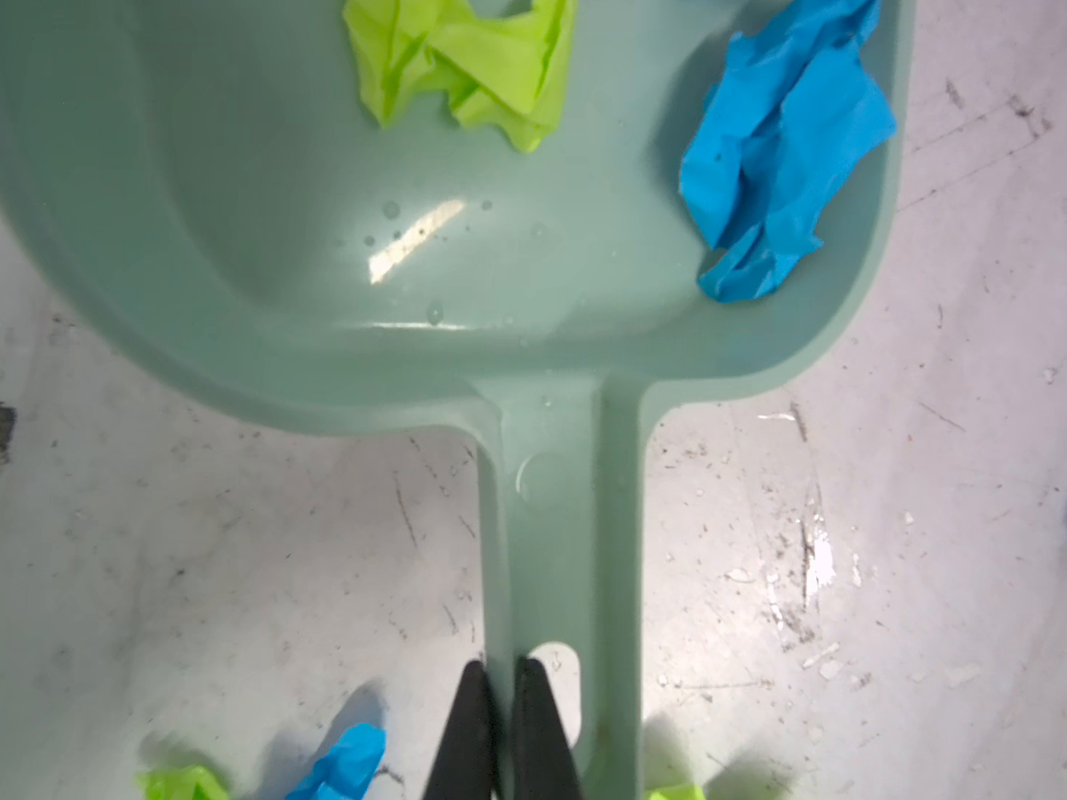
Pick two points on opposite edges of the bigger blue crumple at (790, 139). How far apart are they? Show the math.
True size ≈ 2.9 cm
Edges: (707, 106), (854, 165)
Size in pixels = √((854 − 707)² + (165 − 106)²) = 158 px
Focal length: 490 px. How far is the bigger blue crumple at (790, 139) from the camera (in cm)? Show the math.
Distance from the camera = focal length × true size / size in pixels = 490 × 2.9 / 158 = 9.0 cm
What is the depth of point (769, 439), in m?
0.142
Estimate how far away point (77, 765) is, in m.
0.158
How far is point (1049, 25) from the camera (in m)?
0.136
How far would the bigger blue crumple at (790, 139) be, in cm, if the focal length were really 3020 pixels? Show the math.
Distance from the camera = focal length × true size / size in pixels = 3020 × 2.9 / 158 = 55.4 cm
